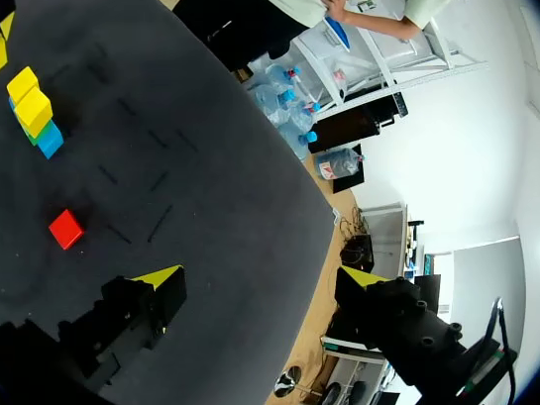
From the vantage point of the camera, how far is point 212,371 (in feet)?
0.806

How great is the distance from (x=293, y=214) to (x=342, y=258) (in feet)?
5.702

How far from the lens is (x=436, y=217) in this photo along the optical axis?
1.954 meters

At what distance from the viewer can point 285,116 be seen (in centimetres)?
111.1

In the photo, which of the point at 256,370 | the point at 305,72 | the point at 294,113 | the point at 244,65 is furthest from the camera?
the point at 305,72

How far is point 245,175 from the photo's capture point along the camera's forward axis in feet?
1.167

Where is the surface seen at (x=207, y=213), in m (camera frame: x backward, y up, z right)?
(-0.295, -0.016, -0.090)

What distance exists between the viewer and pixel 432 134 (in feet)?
4.683

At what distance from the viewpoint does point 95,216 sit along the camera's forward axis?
7.05 inches

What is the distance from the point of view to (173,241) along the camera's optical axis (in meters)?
0.251

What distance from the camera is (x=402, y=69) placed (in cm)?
111.1

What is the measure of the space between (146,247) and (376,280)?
0.805ft

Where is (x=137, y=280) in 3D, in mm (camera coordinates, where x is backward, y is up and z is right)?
(-67, -32, -53)

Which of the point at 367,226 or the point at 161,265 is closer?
the point at 161,265

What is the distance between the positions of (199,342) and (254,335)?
0.108 meters

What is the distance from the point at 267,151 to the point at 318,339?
5.905 ft

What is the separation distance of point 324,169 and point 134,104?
1775 mm

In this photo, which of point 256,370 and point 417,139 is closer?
point 256,370

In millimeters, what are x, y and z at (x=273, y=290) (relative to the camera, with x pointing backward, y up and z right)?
(-367, -165, 8)

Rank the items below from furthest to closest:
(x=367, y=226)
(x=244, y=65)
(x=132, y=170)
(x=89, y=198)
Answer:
(x=367, y=226) > (x=244, y=65) > (x=132, y=170) > (x=89, y=198)

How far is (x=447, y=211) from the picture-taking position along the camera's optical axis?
1822 millimetres

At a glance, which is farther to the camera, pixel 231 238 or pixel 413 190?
pixel 413 190

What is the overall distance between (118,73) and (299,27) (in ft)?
1.708
